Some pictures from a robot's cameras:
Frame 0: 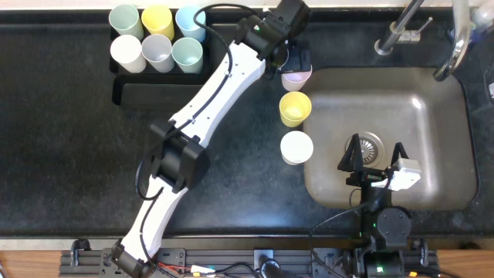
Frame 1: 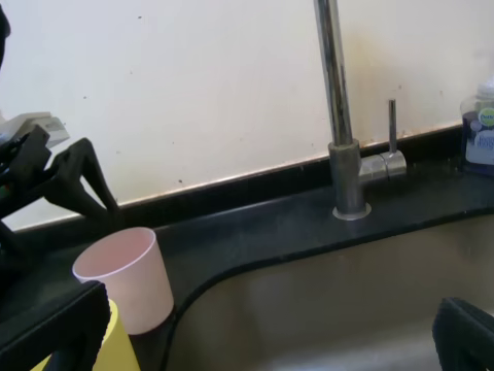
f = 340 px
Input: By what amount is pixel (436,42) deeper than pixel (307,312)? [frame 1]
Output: 0.057 m
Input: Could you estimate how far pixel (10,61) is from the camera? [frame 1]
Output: 0.431 m
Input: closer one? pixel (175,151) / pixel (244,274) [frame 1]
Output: pixel (244,274)
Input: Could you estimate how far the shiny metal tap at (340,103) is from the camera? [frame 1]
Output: 0.348 m
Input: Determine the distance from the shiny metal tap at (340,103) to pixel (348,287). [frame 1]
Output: 0.195 m
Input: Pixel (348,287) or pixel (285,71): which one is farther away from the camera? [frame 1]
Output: pixel (285,71)
